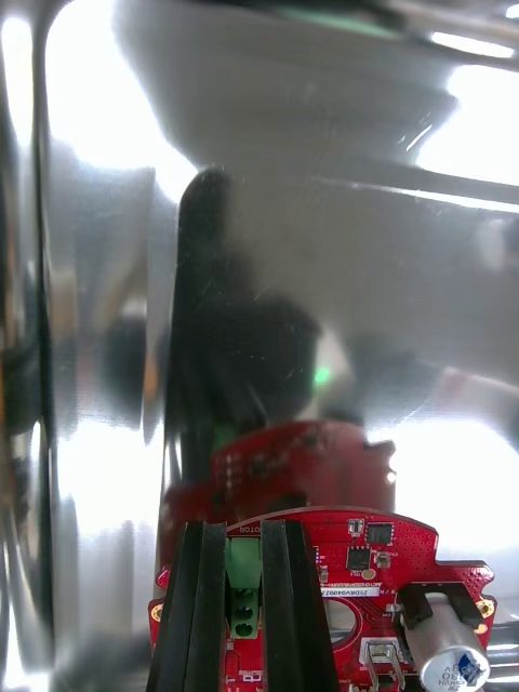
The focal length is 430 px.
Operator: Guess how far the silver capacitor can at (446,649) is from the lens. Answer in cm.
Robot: 10.0 centimetres.
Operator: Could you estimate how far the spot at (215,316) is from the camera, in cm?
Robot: 10.1 centimetres.
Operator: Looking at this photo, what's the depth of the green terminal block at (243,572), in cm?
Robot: 9.9 centimetres.
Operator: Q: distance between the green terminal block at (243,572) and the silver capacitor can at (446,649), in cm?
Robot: 5.2 centimetres.
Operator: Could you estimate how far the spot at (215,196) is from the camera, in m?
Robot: 0.092 metres.
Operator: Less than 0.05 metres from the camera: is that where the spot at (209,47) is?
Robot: No.
